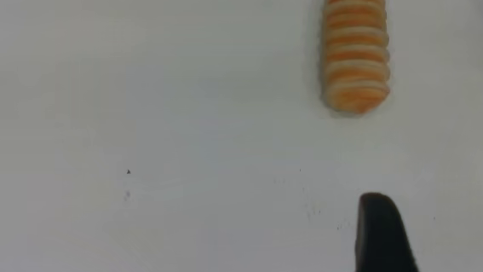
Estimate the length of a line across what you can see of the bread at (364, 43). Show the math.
True size ≈ 6.2 cm
Edge pixels: (323, 43), (388, 43)
Size in the image = 388 − 323 = 65 px
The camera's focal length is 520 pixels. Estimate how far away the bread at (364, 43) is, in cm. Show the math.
Distance = focal length × true size / size in the image = 520 × 6.2 / 65 = 49.6 cm
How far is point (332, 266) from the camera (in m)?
0.449
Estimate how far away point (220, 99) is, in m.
0.503
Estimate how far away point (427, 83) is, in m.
0.522
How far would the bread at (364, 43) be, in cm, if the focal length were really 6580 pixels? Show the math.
Distance = focal length × true size / size in the image = 6580 × 6.2 / 65 = 627.6 cm
